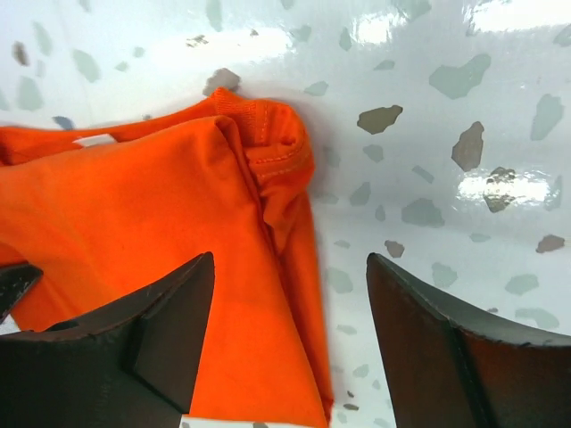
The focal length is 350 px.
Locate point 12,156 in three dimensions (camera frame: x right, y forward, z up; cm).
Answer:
(-18.4, 22.7, 4.1)

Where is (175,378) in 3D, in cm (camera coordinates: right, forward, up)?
(-3.4, 10.0, -4.6)

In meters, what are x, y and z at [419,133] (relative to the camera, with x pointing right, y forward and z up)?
(0.055, 0.151, 0.037)

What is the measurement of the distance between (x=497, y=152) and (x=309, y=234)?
0.306 ft

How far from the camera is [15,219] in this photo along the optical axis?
21.8 cm

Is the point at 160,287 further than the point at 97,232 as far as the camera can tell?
No

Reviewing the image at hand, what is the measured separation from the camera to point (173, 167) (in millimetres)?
166

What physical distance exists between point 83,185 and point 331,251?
0.440ft

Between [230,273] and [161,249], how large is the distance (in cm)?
4.1

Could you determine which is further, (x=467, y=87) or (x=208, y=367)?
(x=208, y=367)

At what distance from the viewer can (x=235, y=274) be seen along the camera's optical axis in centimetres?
18.7

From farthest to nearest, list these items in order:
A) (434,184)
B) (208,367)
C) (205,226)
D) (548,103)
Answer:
(208,367)
(205,226)
(434,184)
(548,103)

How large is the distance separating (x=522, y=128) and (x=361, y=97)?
6.5cm

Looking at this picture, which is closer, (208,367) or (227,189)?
(227,189)

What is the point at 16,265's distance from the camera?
0.247m

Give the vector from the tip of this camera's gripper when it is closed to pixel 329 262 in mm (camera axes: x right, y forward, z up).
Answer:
(22, 44, -6)

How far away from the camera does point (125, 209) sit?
18.2cm

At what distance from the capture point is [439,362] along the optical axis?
0.076 metres

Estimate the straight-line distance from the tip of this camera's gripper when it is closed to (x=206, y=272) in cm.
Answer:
3.5

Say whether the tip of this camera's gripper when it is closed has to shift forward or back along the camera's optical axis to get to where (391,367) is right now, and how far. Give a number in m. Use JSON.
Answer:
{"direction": "back", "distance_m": 0.036}

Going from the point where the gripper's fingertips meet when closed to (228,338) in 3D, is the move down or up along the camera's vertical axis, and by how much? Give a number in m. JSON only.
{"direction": "down", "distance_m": 0.053}

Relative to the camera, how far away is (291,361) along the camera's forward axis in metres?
0.205

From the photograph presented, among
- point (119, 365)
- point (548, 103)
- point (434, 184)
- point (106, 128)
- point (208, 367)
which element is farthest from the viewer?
point (208, 367)

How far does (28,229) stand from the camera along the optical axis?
0.221 meters

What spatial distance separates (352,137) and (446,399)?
11.6 centimetres

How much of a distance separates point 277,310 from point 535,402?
5.91 inches

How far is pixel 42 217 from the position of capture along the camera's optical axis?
20.7 cm
